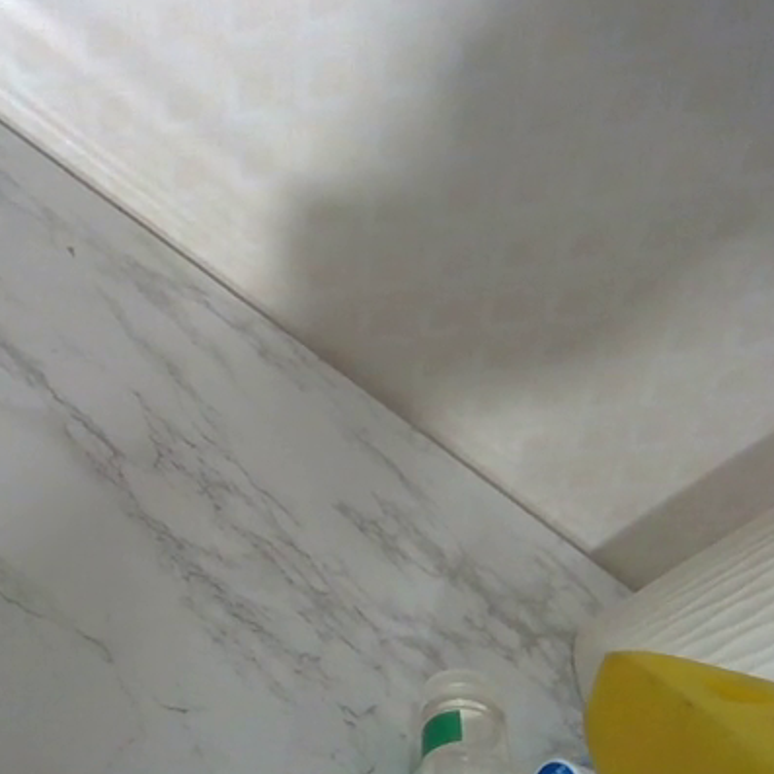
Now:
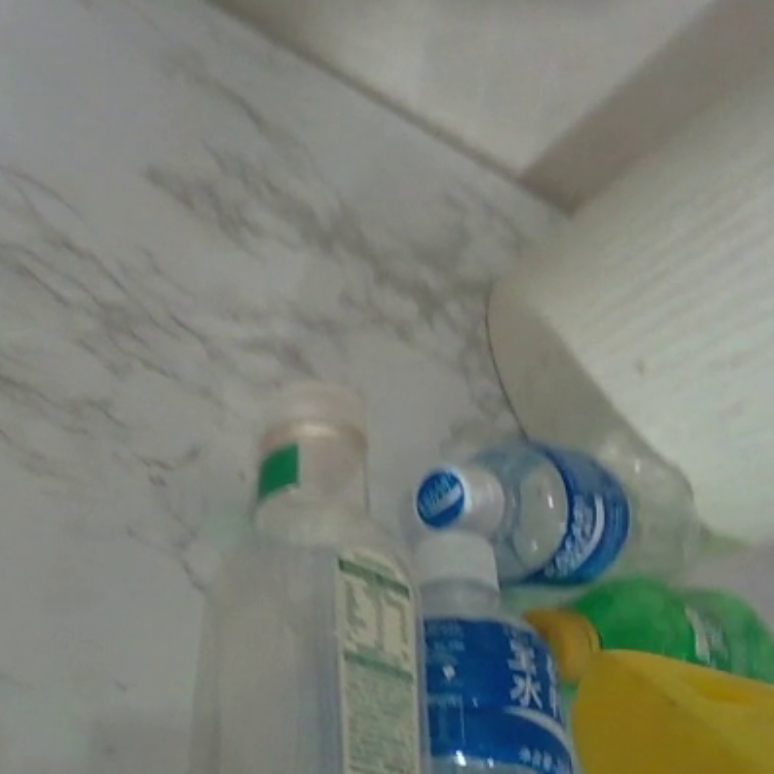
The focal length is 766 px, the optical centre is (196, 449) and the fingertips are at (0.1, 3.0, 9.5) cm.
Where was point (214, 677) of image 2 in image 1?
out of view
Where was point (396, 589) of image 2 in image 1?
out of view
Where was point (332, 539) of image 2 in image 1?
out of view
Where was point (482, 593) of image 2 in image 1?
out of view
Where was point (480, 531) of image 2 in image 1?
out of view
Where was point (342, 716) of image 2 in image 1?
out of view
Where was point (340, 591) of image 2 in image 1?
out of view
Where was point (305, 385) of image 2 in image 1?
[458, 671]
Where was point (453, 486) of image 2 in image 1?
out of view
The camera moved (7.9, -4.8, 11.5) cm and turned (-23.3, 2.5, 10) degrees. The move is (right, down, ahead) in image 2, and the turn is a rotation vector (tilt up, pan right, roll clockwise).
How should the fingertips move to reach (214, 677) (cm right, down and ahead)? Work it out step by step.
In image 1: out of view, so can't triangulate
Estimated depth ≈ 25.0 cm
Right of the camera = (x - centre x) * depth / focal length = (214 - 196) * 25.0 / 766 = 0.6 cm
Down from the camera = (y - centre y) * depth / focal length = (677 - 449) * 25.0 / 766 = 7.4 cm
From the fingertips = (right, down, depth) - fingertips = (0.6, 7.4, 25.0) - (0.1, 3.0, 9.5) = (0.5, 4.4, 15.5) cm
Is that point where the fingertips would close? no
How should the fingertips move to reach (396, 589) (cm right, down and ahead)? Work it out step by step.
In image 1: out of view, so can't triangulate
Estimated depth ≈ 23.0 cm
Right of the camera = (x - centre x) * depth / focal length = (396 - 196) * 23.0 / 766 = 6.0 cm
Down from the camera = (y - centre y) * depth / focal length = (589 - 449) * 23.0 / 766 = 4.2 cm
From the fingertips = (right, down, depth) - fingertips = (6.0, 4.2, 23.0) - (0.1, 3.0, 9.5) = (5.9, 1.2, 13.5) cm
Is that point where the fingertips would close? no
